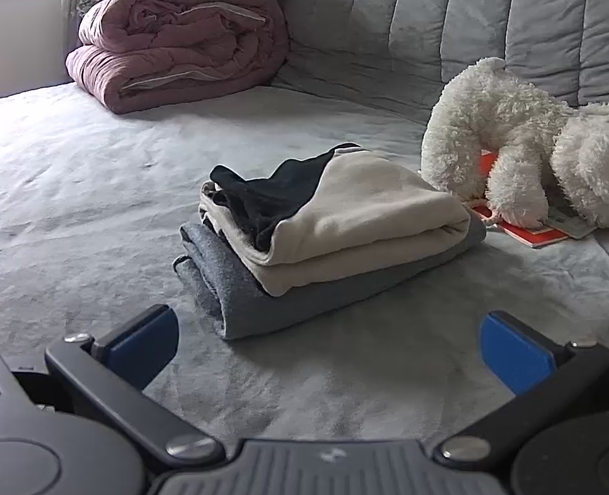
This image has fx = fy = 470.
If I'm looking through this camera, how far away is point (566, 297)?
36.5 centimeters

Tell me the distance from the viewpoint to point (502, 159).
50.9 centimeters

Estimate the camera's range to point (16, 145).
82.0 centimeters

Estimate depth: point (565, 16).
58.3 centimeters

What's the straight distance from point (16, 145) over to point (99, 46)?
42.3 centimeters

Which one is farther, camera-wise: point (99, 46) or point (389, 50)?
Point (99, 46)

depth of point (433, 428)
26.1 centimeters

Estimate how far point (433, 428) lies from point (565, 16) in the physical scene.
65.3 centimeters

